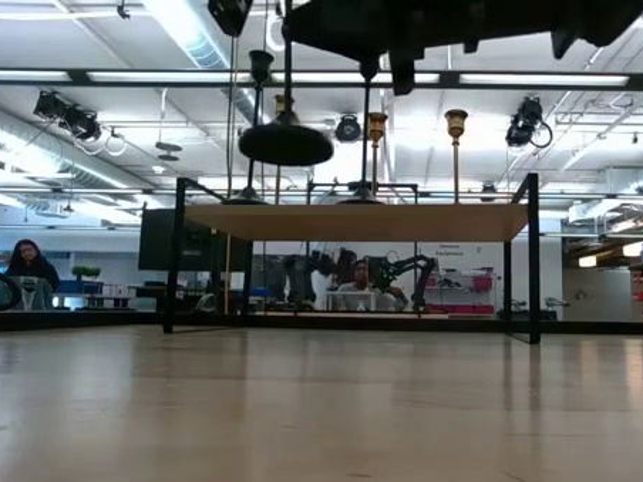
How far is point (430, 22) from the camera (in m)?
0.33
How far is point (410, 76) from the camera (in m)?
0.40
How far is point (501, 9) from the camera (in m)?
0.33
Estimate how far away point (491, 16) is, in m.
0.33
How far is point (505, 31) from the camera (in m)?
0.34
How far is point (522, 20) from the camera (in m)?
0.33
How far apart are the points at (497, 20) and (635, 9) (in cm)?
10.0
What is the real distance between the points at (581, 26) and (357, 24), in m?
0.16
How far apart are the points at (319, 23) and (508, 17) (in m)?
0.14
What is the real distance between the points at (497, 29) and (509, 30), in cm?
1.1
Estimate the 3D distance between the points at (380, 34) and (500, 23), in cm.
9.1
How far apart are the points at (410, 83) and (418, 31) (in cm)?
7.9
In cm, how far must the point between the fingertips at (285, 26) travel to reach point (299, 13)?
1.6
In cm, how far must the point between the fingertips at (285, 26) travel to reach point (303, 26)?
1.9
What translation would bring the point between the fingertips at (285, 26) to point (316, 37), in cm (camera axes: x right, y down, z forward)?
2.5, 1.2, -0.6
